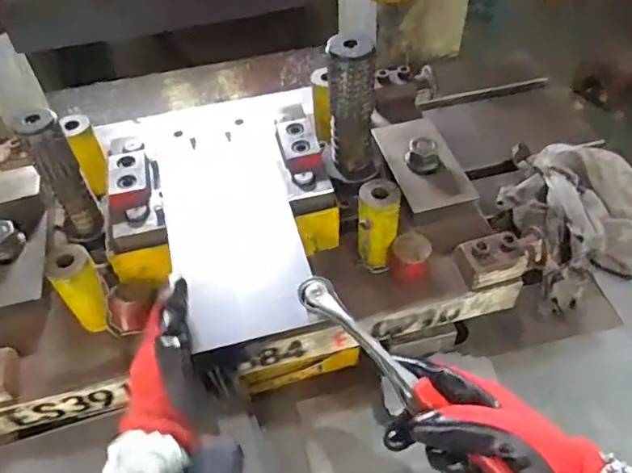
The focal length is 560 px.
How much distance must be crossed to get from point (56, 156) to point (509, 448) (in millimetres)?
456

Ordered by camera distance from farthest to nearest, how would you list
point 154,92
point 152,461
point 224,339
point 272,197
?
point 154,92
point 272,197
point 224,339
point 152,461

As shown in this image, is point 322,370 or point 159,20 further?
point 322,370

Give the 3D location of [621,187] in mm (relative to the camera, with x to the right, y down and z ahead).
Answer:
(437, -70, 797)

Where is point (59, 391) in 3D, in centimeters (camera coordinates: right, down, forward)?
(-25.9, 15.6, 56.3)

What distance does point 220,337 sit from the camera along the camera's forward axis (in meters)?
0.460

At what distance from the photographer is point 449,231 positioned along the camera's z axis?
2.038 ft

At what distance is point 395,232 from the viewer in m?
0.575

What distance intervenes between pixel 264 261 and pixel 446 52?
2.450ft

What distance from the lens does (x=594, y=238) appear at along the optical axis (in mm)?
719

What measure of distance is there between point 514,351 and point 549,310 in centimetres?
7.3

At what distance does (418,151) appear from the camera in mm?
656

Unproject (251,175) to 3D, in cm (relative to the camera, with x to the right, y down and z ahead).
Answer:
(-6.8, -6.4, 58.7)

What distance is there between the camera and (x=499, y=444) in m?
0.355

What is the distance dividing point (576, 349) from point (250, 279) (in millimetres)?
430

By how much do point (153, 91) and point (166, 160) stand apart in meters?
0.928

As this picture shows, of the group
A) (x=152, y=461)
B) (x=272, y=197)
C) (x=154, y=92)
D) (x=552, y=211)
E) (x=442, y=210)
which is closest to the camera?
(x=152, y=461)

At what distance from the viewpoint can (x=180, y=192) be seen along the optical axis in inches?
22.61

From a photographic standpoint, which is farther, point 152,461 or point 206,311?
point 206,311

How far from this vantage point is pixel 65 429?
1.883 ft

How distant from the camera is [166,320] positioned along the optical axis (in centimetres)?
44.1

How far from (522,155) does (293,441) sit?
565 mm
